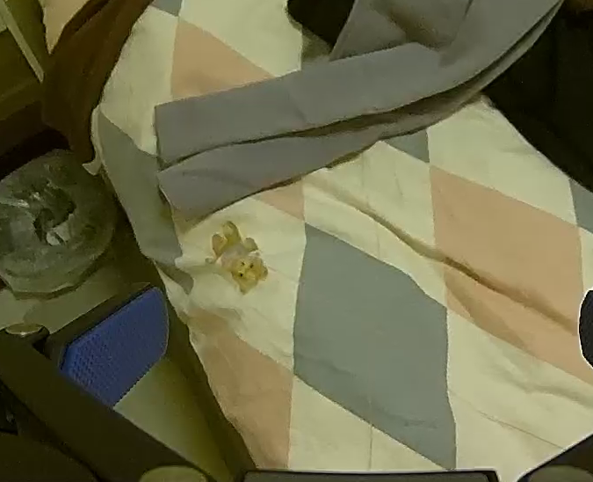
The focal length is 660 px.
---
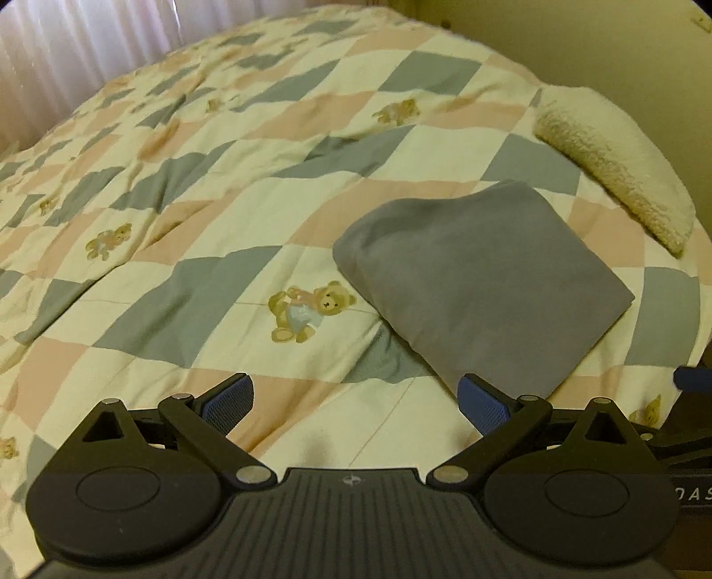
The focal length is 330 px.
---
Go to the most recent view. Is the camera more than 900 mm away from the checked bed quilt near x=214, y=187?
Nope.
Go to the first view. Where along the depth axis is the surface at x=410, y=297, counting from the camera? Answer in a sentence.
The surface at x=410, y=297 lies at roughly 502 mm from the camera.
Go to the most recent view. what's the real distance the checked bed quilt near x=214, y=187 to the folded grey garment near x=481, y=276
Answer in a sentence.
The actual distance between the checked bed quilt near x=214, y=187 and the folded grey garment near x=481, y=276 is close to 351 mm.
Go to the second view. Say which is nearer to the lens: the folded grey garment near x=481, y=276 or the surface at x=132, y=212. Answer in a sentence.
Between the folded grey garment near x=481, y=276 and the surface at x=132, y=212, the lens is nearest to the folded grey garment near x=481, y=276.
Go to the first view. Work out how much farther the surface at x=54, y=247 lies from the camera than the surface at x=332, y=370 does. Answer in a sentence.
Compared with the surface at x=332, y=370, the surface at x=54, y=247 is farther from the lens by 606 mm.
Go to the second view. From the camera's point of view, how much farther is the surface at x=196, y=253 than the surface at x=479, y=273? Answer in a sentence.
With the surface at x=479, y=273 set to zero depth, the surface at x=196, y=253 sits at 81 mm.
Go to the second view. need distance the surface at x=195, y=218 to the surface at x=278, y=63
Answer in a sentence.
A straight line from the surface at x=195, y=218 to the surface at x=278, y=63 would be 538 mm long.
